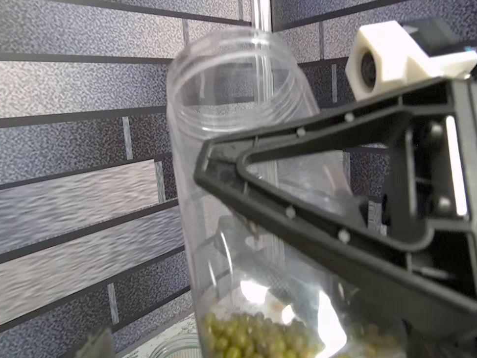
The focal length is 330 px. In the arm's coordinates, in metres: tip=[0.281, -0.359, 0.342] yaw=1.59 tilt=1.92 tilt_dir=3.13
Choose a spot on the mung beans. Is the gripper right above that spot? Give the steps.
Mung beans: pixel (259, 354)
Where the gripper would land: (257, 337)
Error right in the picture ≈ 0.001 m
Error up in the picture ≈ -0.012 m
Picture right, in the arm's axes = (cos(yaw), sin(yaw)) = (cos(1.59), sin(1.59)) = (-0.019, 1.000)
Picture up, in the arm's axes = (-sin(yaw), cos(yaw)) = (-1.000, -0.019)
Move = error right * picture right + error up * picture up = 0.001 * (-0.019, 1.000) + (-0.012) * (-1.000, -0.019) = (0.012, 0.001) m
Target = tip + move = (0.281, -0.359) + (0.012, 0.001) = (0.293, -0.358) m
Length of the move = sqrt(0.012^2 + 0.001^2) = 0.012 m
Lined up (within 0.02 m)? 0.012 < 0.02, so yes
